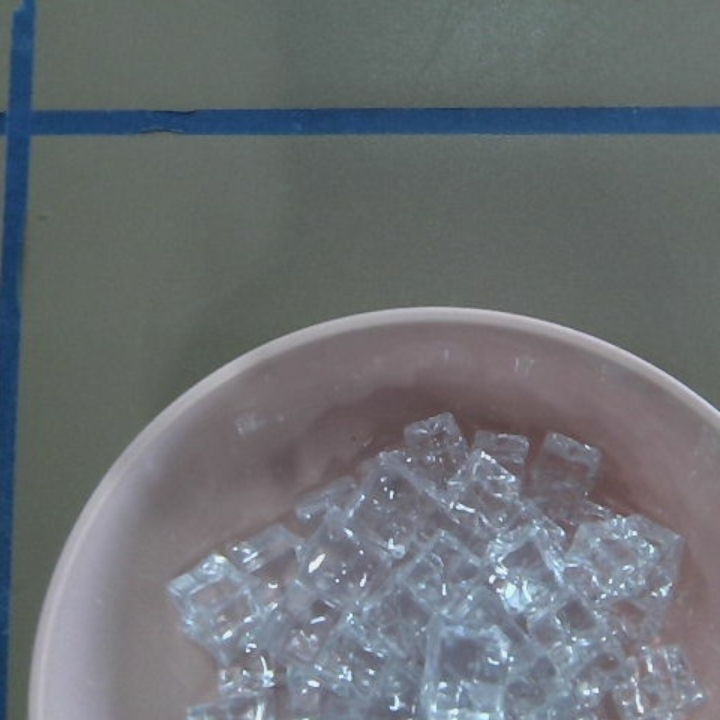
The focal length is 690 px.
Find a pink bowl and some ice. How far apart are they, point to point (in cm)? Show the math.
Pink bowl: pixel (279, 420), depth: about 21.6 cm
Ice: pixel (437, 446), depth: about 23.6 cm
Gap across the image: about 5.1 cm
Depth gap = 23.6 - 21.6 = 2.0 cm
Straight-line distance = sqrt(gap across the image^2 + depth gap^2) = sqrt(5.1^2 + 2.0^2) = 5.5 cm
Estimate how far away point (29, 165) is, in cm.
27.8
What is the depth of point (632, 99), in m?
0.26
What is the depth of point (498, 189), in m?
0.27
